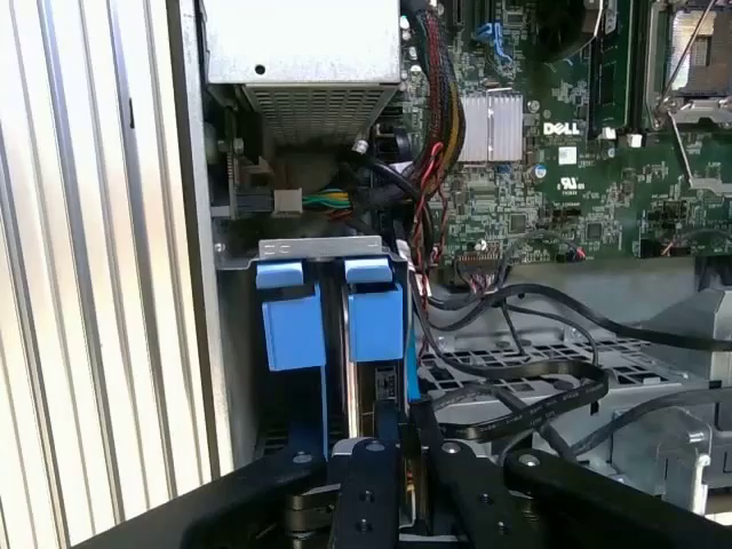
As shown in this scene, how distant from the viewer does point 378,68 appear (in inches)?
5.80

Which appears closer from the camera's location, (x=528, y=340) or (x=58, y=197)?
(x=58, y=197)

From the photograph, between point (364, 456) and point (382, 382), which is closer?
point (364, 456)

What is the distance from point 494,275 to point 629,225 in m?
0.110

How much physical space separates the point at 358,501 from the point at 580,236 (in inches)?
11.55

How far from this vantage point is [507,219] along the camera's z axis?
0.314 m

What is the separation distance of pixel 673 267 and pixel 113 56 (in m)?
0.423

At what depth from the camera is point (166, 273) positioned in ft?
0.987

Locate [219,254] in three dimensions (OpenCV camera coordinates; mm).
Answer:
(-50, -9, 156)

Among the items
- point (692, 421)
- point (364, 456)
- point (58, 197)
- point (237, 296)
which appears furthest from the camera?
point (58, 197)

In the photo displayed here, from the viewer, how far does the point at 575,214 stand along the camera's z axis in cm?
31.7

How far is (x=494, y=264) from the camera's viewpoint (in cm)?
31.6

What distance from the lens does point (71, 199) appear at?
285 millimetres

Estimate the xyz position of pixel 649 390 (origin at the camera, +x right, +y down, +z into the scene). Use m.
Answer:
(0.162, 0.063, 0.257)

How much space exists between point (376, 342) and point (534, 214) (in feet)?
0.647

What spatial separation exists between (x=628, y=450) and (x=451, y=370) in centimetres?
10.6

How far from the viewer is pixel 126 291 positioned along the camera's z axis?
0.299 metres

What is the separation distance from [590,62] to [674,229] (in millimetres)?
137

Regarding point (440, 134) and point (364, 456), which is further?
point (440, 134)

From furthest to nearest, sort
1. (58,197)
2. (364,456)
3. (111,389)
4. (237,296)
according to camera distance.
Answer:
(111,389)
(58,197)
(237,296)
(364,456)

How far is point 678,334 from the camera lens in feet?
0.908

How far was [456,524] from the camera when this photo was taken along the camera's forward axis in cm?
8.7

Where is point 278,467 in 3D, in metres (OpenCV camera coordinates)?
(-0.020, 0.043, 0.103)
